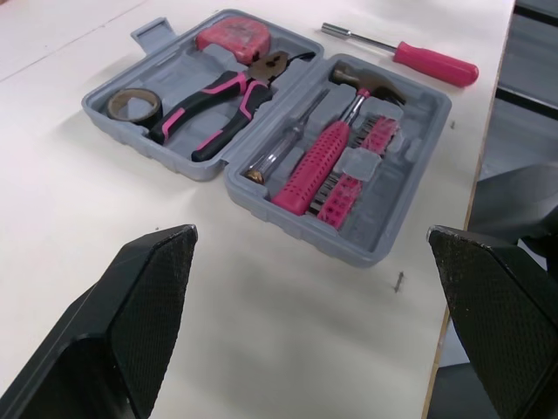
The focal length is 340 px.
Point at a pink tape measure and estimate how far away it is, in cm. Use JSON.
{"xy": [228, 36], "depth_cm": 32.4}
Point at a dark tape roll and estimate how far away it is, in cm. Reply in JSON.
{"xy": [134, 104], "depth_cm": 26.9}
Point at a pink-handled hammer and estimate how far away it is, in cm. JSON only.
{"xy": [317, 161], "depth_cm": 24.6}
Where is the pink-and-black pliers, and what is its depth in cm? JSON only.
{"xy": [234, 127], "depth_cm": 26.2}
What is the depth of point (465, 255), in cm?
8.5
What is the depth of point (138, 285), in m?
0.064
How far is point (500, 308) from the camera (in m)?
0.070
